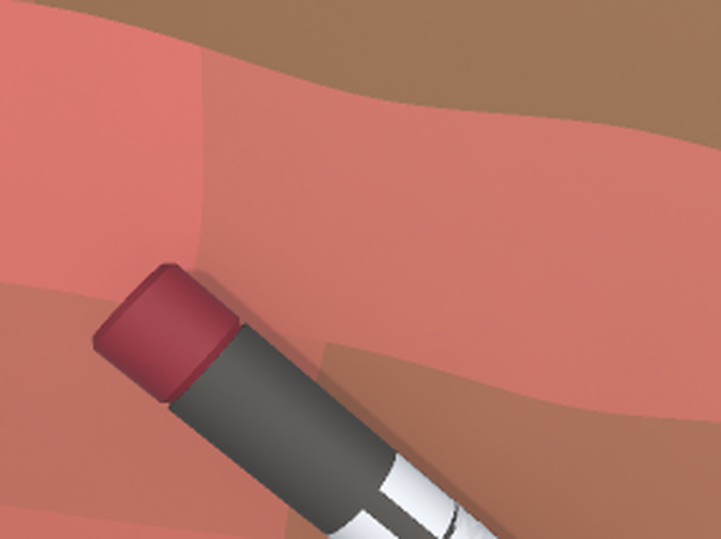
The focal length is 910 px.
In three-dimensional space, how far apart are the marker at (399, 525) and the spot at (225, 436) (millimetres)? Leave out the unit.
25
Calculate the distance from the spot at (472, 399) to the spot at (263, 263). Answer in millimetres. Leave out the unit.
34
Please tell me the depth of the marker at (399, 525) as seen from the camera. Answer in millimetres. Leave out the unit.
115
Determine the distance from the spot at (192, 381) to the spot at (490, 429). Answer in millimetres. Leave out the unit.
41
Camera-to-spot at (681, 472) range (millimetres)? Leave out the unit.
124
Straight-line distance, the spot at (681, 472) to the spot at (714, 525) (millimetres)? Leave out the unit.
10
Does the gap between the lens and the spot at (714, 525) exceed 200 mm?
No
